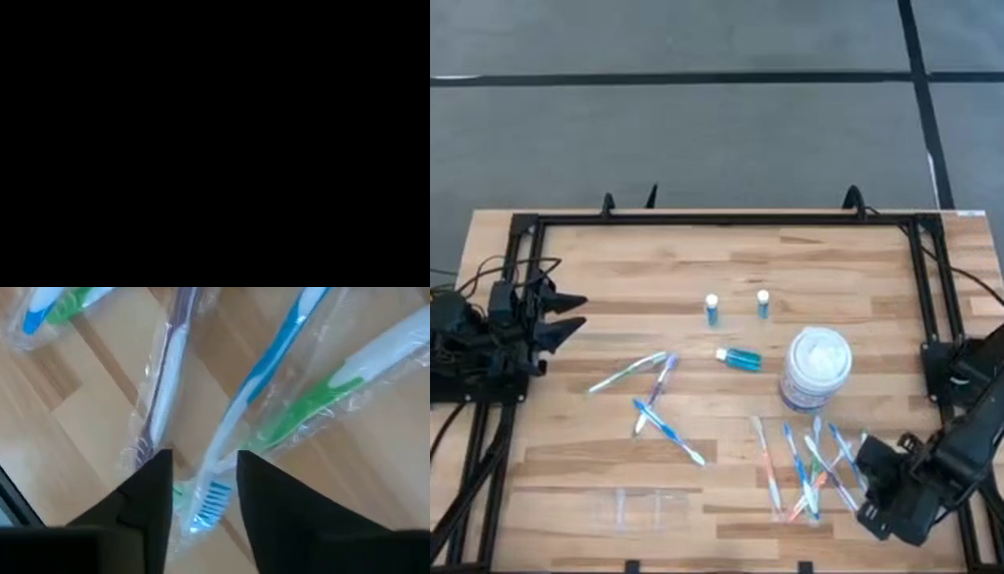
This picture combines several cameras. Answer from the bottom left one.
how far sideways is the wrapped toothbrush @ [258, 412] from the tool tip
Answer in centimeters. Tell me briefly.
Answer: Around 3.0 centimeters right.
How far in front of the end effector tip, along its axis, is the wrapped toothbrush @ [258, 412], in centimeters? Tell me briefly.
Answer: 4.8 centimeters along the approach axis.
